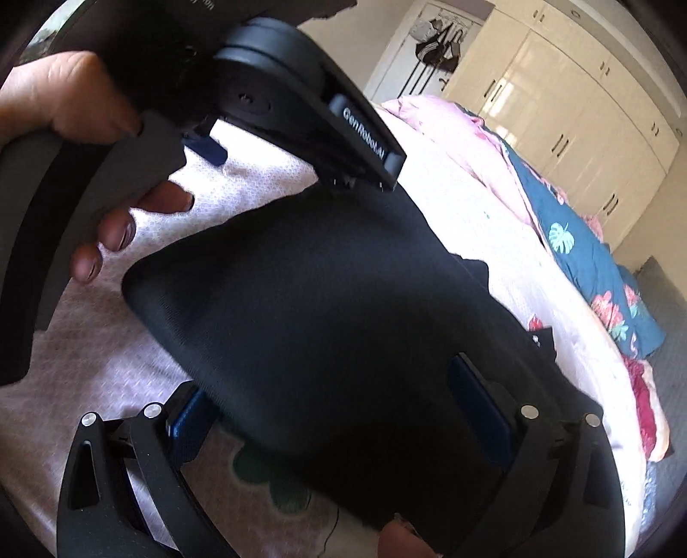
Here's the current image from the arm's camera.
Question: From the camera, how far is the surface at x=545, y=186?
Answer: approximately 77.9 cm

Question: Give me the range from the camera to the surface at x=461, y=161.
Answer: approximately 90.5 cm

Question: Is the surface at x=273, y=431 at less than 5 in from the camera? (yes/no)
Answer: yes

